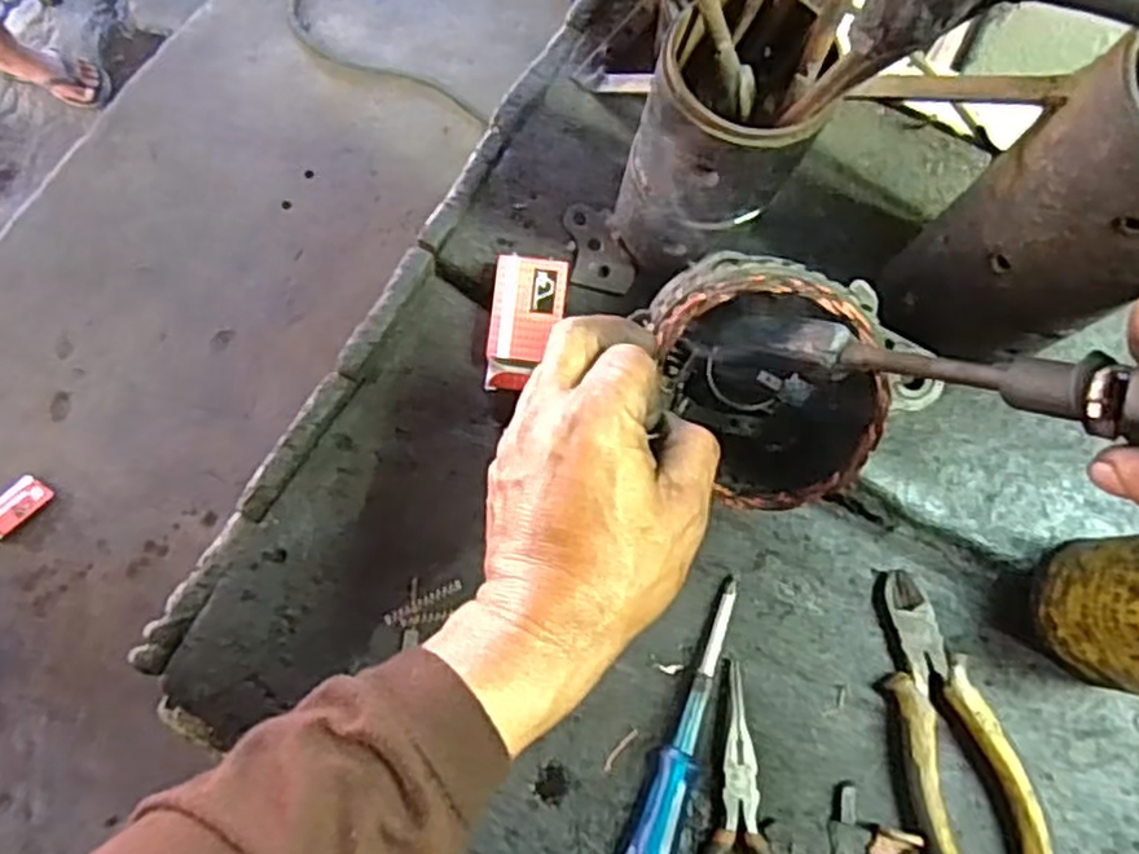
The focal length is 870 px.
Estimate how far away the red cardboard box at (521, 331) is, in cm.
51.2
